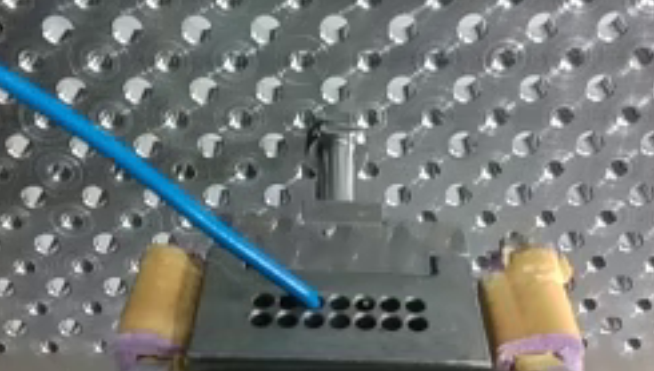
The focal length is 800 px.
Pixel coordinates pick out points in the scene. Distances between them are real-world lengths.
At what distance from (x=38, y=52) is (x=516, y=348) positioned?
0.165 meters

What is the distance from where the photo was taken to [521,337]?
0.156 m

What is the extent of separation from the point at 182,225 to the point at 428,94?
9.6cm

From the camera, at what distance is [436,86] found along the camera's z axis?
0.246 metres

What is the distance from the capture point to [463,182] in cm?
26.6

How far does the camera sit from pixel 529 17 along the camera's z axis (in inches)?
9.15

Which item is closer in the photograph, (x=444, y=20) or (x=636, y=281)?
(x=444, y=20)

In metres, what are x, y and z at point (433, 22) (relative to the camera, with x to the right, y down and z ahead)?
(0.031, -0.048, 0.233)

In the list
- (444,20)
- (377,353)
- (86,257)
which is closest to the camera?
(377,353)

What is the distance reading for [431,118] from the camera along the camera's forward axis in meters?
0.254

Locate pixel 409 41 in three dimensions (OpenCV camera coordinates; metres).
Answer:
(0.025, -0.043, 0.237)

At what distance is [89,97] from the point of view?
0.817ft

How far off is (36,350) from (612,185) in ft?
0.724

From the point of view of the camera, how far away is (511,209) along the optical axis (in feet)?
0.894

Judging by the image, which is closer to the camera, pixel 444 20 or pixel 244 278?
pixel 244 278

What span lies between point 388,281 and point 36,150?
149mm

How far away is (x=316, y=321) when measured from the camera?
6.14 inches
